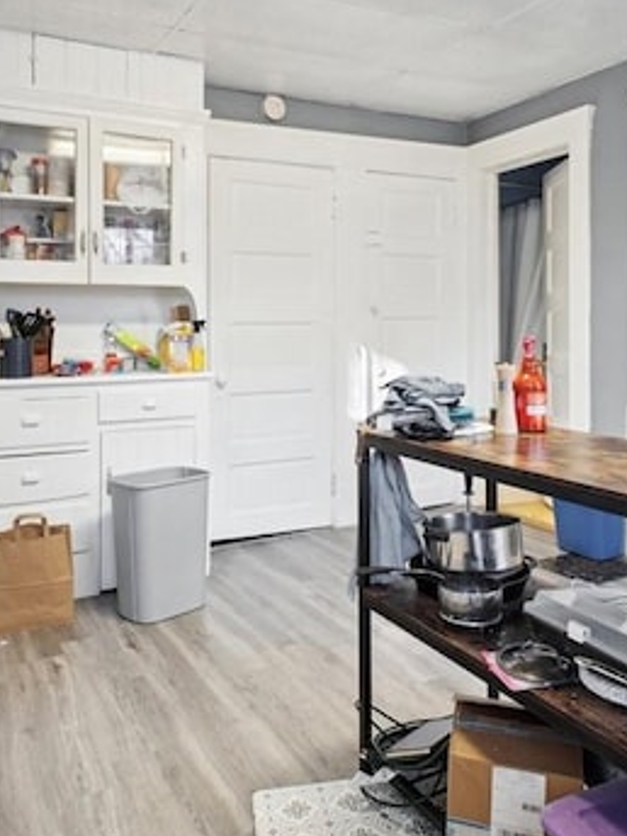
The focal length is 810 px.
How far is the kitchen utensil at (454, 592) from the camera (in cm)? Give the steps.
Opposite edges: (356, 573), (530, 571)
True span ≈ 38.3 cm
Apparent span = sqrt((530 - 356)^2 + (573 - 571)^2) = 174 px
Depth = focal length * true span / apparent span = 810 * 38.3 / 174 = 178.3 cm
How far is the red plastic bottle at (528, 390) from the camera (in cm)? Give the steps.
Opposite edges: (530, 334), (529, 433)
True span ≈ 24.3 cm
Apparent span = sqrt((530 - 529)^2 + (433 - 334)^2) = 99 px
Depth = focal length * true span / apparent span = 810 * 24.3 / 99 = 198.8 cm
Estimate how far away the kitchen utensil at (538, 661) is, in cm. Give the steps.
Opposite edges: (495, 665), (573, 665)
True span ≈ 15.3 cm
Apparent span = 573 - 495 = 78 px
Depth = focal length * true span / apparent span = 810 * 15.3 / 78 = 158.9 cm
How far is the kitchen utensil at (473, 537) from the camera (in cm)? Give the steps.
Opposite edges: (422, 541), (524, 541)
True span ≈ 23.0 cm
Apparent span = 524 - 422 = 102 px
Depth = focal length * true span / apparent span = 810 * 23.0 / 102 = 182.6 cm
